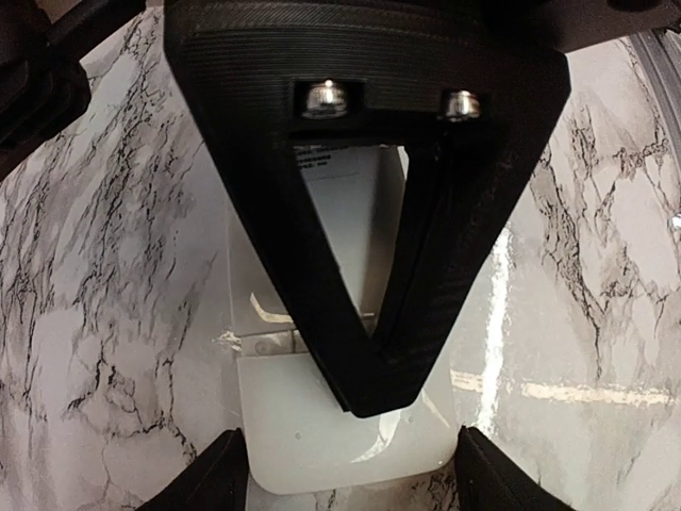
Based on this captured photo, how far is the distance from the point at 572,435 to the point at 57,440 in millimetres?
185

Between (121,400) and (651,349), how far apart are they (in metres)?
0.20

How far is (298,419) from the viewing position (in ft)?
0.27

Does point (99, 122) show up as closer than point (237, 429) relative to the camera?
No

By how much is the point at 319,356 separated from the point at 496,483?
48 millimetres

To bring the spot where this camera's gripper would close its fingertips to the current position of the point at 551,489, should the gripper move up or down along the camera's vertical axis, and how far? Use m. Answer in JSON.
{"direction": "down", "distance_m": 0.022}

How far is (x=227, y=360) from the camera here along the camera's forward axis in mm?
105

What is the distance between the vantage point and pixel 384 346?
0.07 metres

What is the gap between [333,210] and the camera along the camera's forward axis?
3.79 inches

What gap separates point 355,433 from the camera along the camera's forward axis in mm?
84

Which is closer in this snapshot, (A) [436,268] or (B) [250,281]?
(A) [436,268]

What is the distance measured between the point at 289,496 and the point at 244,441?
0.02 metres

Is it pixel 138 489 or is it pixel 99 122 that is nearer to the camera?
pixel 138 489

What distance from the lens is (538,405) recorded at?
10.0cm

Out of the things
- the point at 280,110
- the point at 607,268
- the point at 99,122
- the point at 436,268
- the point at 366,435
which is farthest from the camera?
the point at 99,122

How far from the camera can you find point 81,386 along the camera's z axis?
0.329 ft

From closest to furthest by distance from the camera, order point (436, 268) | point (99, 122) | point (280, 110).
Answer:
point (280, 110), point (436, 268), point (99, 122)

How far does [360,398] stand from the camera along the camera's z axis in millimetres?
71

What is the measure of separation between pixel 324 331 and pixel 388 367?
0.057 feet

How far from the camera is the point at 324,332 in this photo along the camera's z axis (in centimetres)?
6.1

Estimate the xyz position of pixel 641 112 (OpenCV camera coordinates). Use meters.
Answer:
(0.161, -0.083, 0.139)

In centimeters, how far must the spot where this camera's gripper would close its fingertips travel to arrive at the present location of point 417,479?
2.3

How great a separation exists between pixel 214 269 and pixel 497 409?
10.2 cm

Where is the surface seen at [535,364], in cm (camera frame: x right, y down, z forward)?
(6.2, 3.3, 10.4)

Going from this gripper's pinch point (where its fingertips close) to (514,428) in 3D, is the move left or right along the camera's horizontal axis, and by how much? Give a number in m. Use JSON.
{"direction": "right", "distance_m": 0.052}

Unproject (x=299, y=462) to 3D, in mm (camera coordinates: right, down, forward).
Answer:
(-12, 50, 81)

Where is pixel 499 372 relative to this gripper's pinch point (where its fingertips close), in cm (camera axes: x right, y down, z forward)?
(4.7, -1.9, 1.0)
